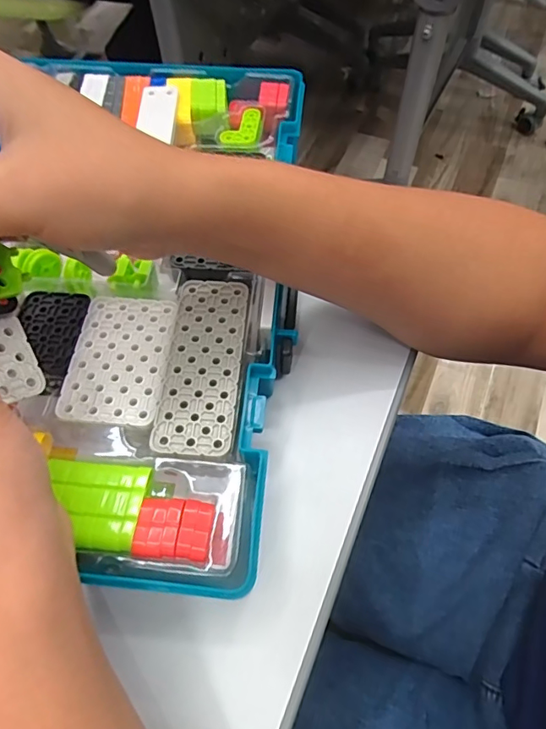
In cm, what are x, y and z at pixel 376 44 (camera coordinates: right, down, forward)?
(30.8, -95.3, 146.7)

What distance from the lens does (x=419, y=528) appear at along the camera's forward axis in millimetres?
372

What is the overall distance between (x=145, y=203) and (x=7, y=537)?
123 millimetres

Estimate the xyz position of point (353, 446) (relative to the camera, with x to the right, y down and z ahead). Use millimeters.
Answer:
(45, 46, 273)

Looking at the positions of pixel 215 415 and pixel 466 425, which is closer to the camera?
pixel 215 415

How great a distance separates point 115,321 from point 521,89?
1.385 meters

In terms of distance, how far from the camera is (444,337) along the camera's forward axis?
269 millimetres

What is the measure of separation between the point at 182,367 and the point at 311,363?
0.272ft

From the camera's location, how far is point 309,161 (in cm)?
133.7

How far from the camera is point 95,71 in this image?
37.0 cm

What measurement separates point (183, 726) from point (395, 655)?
0.785 ft

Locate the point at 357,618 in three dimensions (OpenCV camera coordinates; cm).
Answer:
(6.7, 20.3, 39.4)

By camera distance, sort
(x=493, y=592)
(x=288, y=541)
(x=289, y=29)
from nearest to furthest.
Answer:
(x=288, y=541) → (x=493, y=592) → (x=289, y=29)

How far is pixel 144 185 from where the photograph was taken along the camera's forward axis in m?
0.179

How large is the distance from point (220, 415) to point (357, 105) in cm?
138.1

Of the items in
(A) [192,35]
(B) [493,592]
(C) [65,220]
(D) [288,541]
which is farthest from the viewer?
(A) [192,35]

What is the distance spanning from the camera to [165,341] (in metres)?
0.266

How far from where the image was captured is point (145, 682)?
0.720 ft

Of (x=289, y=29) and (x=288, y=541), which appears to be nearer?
(x=288, y=541)

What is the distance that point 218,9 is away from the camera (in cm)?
137.9

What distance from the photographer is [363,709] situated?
334mm

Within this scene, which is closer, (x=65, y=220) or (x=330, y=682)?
(x=65, y=220)

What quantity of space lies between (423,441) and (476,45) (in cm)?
116.6
